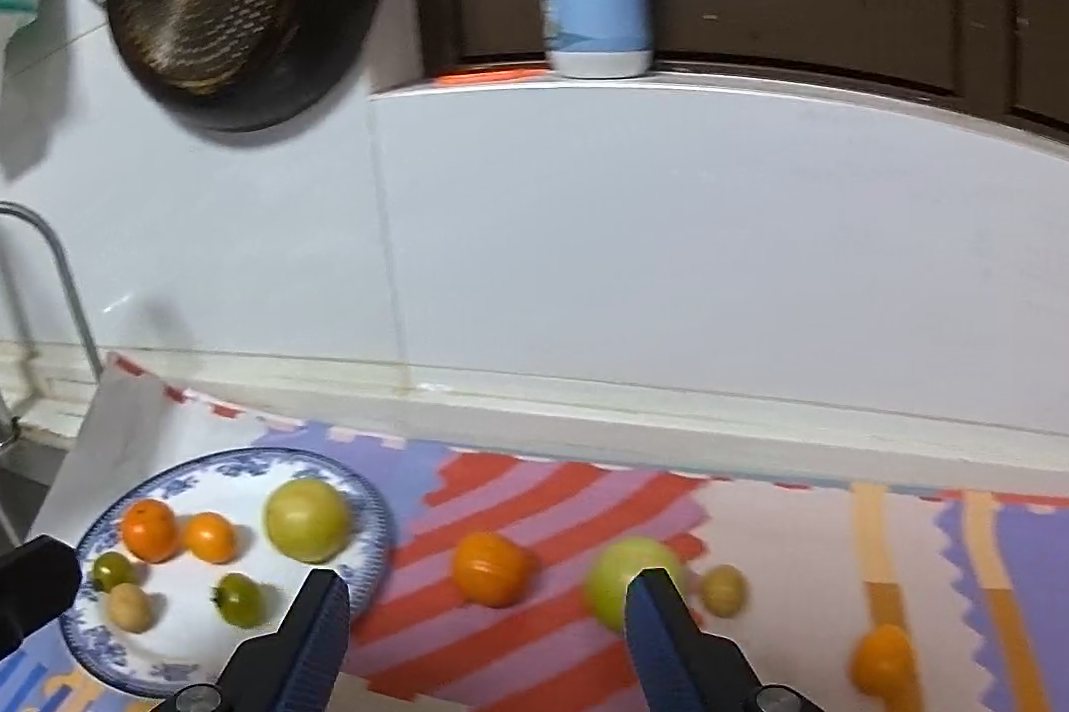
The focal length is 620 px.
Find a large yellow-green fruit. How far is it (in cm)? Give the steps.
Pixel: (306, 521)
Edges: (295, 559), (321, 480)
Size in the image = sqrt((321 - 295)**2 + (559 - 480)**2) = 83 px
True size ~ 4.8 cm
Depth = focal length * true size / size in the image = 620 * 4.8 / 83 = 35.9 cm
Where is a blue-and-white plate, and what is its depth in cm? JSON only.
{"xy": [369, 539], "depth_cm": 35.2}
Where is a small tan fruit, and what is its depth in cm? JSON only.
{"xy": [724, 591], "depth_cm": 28.7}
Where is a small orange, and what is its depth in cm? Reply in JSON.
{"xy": [883, 659], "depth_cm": 22.8}
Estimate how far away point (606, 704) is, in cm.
26.1
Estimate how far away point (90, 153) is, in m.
0.411
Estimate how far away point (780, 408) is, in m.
0.357
